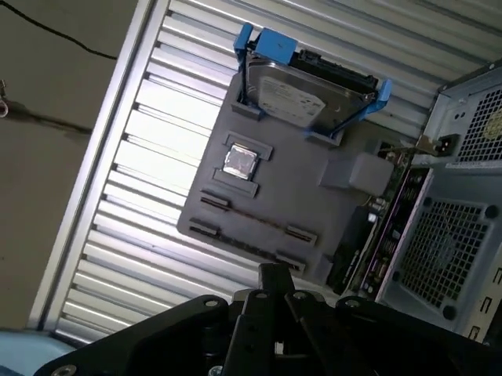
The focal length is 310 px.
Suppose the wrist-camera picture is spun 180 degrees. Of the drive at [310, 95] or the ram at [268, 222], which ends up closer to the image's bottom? the drive
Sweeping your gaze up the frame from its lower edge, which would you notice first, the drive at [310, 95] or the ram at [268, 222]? the ram
